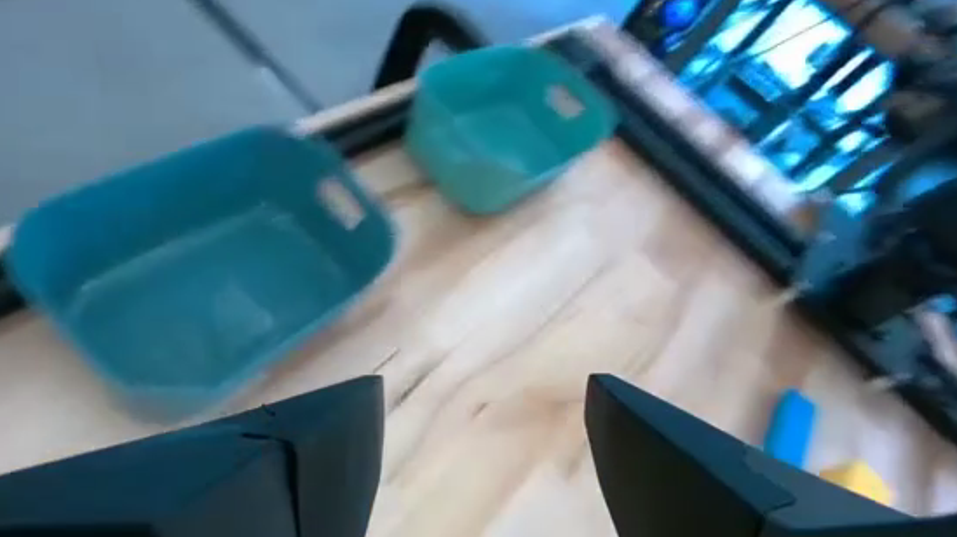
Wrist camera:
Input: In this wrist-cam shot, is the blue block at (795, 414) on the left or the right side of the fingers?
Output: right
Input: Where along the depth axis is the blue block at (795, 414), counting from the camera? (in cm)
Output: 41.0
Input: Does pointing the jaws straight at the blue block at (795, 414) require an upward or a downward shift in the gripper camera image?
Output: down
